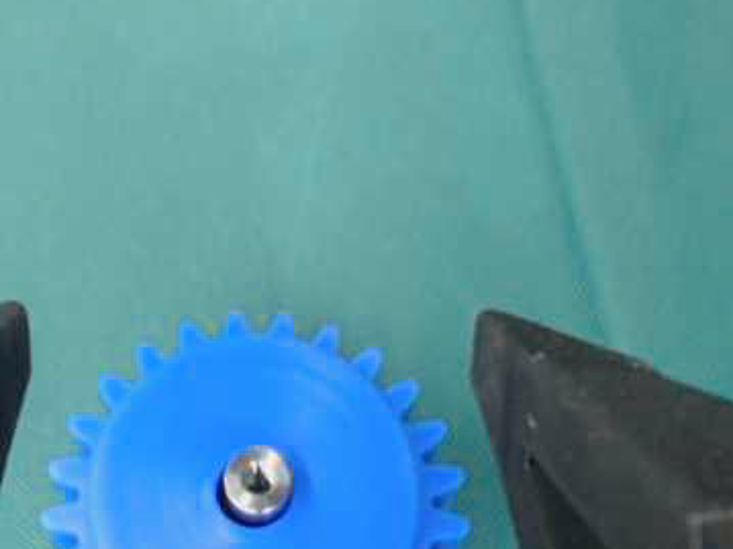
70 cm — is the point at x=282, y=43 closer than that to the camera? yes
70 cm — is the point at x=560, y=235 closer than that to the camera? yes
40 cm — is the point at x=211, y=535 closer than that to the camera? yes
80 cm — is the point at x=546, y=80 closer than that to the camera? yes
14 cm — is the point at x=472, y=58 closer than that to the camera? no
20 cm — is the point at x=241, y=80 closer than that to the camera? no
